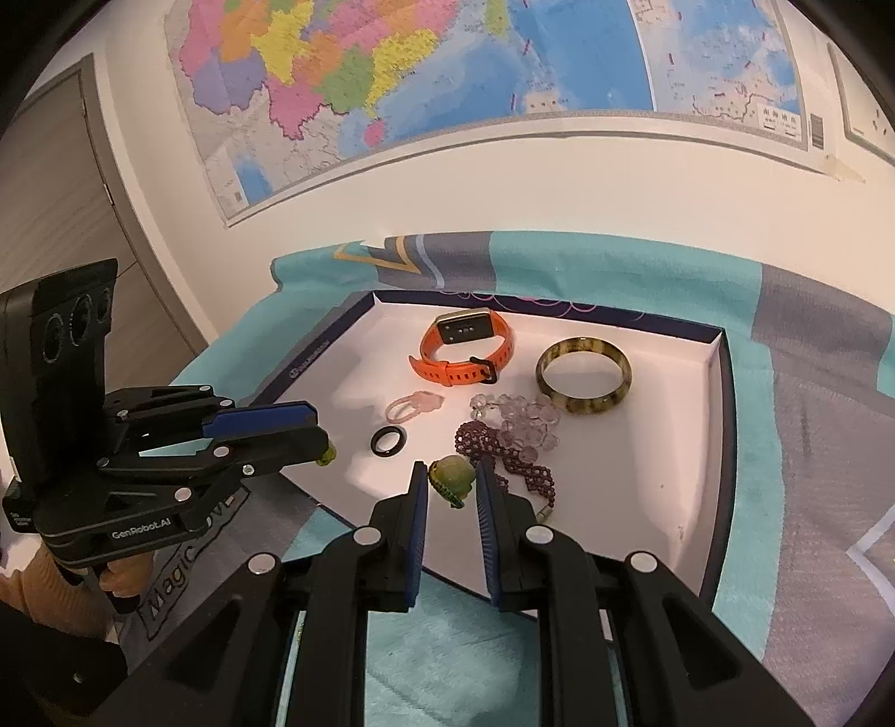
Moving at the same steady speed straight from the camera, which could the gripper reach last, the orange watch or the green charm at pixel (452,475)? The orange watch.
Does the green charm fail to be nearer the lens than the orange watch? No.
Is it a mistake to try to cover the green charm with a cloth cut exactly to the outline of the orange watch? No.
